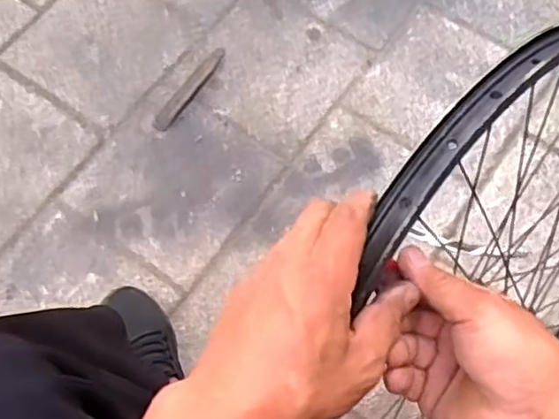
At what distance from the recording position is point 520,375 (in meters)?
0.355

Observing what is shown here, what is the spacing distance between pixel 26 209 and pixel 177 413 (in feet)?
2.142

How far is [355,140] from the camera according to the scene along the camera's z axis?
3.170 ft

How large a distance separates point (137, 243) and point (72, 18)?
0.410 m

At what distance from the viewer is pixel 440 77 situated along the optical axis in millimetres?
1007

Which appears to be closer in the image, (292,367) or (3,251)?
(292,367)

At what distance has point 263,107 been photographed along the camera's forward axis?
986 mm

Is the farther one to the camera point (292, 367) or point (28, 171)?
point (28, 171)

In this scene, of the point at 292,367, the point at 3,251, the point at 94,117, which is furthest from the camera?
the point at 94,117

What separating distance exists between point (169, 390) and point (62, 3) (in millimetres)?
875

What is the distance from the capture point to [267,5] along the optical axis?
1.052m

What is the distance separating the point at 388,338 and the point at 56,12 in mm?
884

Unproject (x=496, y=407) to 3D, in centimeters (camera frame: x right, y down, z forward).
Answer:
(12.5, 11.4, 37.1)

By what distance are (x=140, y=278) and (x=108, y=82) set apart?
320 mm

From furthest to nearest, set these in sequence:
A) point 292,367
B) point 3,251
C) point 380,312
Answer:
1. point 3,251
2. point 380,312
3. point 292,367

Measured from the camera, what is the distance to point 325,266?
1.118ft

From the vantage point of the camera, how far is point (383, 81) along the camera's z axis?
1.006m

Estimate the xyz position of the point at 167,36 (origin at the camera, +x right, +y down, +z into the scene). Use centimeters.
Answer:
(-17.9, -27.7, 102.4)

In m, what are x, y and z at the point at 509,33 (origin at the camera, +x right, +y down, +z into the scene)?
(0.373, -0.286, 1.043)

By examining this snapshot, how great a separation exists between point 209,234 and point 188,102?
21.8cm

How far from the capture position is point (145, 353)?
0.730m

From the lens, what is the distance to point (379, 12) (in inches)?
41.57
